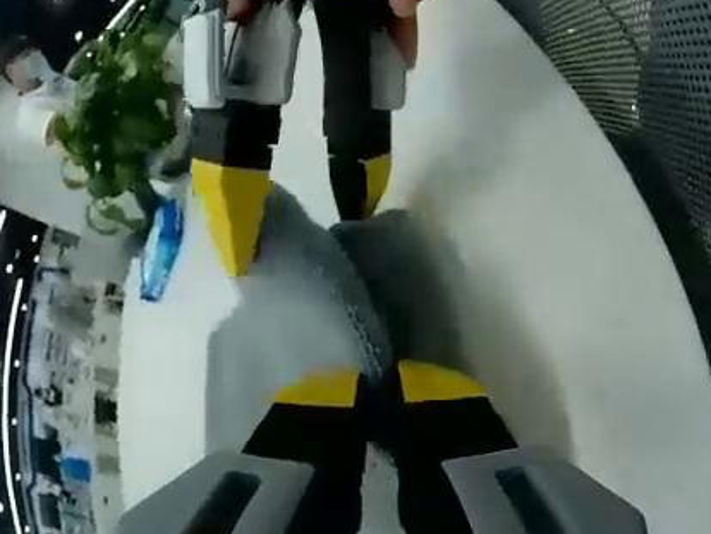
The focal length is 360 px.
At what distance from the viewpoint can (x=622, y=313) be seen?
0.339 feet

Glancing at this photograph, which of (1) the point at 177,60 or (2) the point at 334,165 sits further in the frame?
(1) the point at 177,60

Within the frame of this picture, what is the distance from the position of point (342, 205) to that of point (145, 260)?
582 mm

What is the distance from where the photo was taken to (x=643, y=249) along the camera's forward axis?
0.330ft

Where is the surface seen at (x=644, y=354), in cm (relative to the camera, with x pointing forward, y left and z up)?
(9.4, -9.8, -3.5)

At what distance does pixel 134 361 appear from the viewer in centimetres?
70.9

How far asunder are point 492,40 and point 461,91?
38 millimetres

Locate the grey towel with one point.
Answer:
[325, 289]

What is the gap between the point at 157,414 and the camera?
0.492 m

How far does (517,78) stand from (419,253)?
0.104 meters

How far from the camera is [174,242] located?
54.0 cm

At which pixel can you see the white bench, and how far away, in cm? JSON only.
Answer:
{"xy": [548, 275], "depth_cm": 12.9}

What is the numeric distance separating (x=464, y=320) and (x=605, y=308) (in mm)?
62

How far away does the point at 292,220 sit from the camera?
154 mm

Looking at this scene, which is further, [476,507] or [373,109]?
[373,109]

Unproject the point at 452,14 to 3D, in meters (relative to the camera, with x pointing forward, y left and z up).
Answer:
(0.195, -0.065, 0.167)

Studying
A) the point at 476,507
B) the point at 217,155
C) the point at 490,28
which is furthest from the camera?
the point at 490,28

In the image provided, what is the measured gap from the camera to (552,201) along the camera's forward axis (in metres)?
0.132

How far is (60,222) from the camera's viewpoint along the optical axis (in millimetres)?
3046
